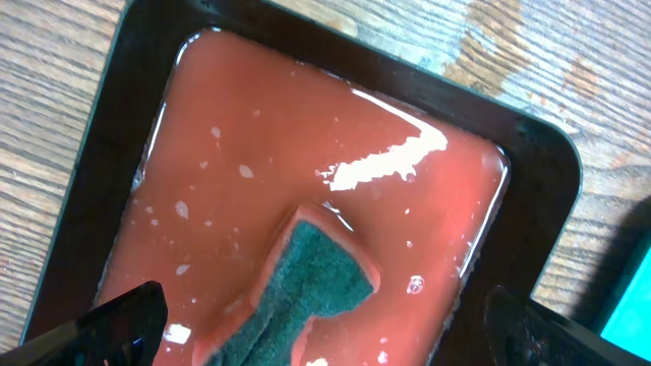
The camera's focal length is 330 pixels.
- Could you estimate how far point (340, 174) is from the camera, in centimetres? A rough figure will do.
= 16
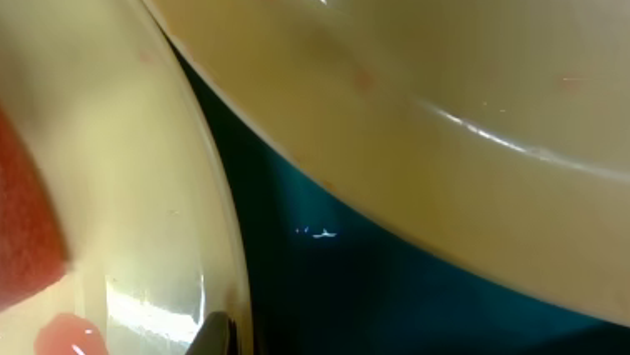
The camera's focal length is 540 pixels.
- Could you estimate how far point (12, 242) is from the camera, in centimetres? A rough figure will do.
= 9
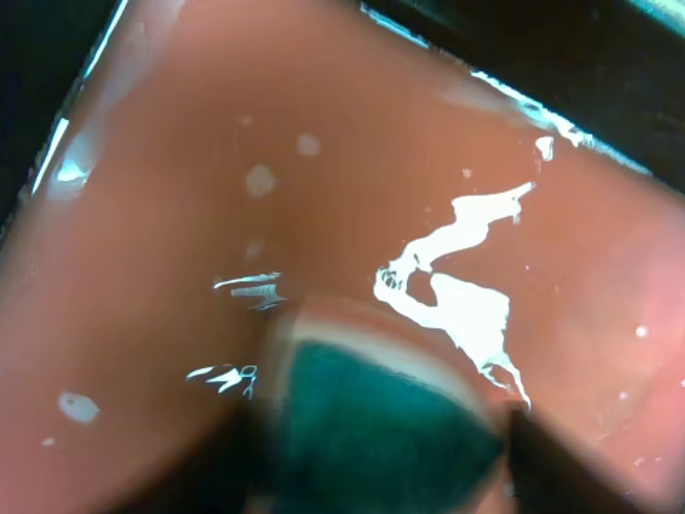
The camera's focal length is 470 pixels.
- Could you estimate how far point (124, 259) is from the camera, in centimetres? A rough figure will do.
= 11
